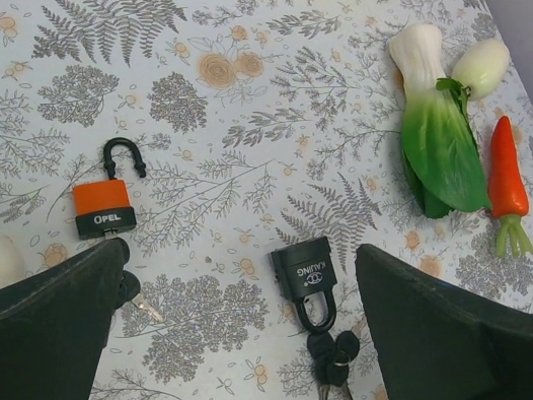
* **hand lateral shift for the black padlock at (304, 270):** right: 0.059 m
* **TCP approach distance the black padlock at (304, 270):** 0.106 m
* **required lateral move for the orange OPEL padlock at (103, 210):** left
